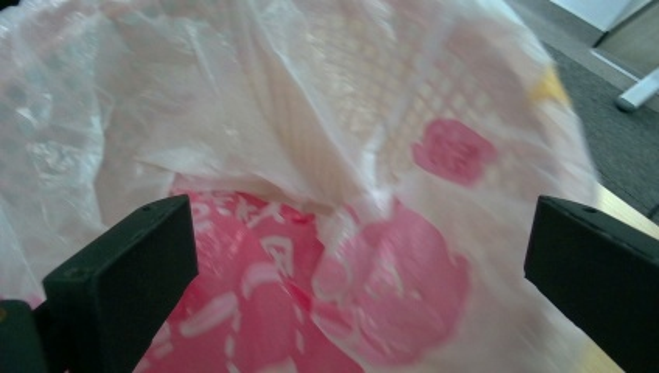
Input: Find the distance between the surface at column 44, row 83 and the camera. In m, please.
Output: Close to 0.176 m.
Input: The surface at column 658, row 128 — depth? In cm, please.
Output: 121.4 cm or so.
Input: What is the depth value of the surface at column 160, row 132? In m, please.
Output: About 0.223 m from the camera.
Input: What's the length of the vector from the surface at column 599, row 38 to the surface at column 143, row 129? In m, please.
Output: Roughly 1.801 m in a straight line.
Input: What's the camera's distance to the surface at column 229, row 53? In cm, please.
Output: I'd estimate 21.7 cm.
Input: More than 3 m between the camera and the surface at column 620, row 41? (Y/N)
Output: N
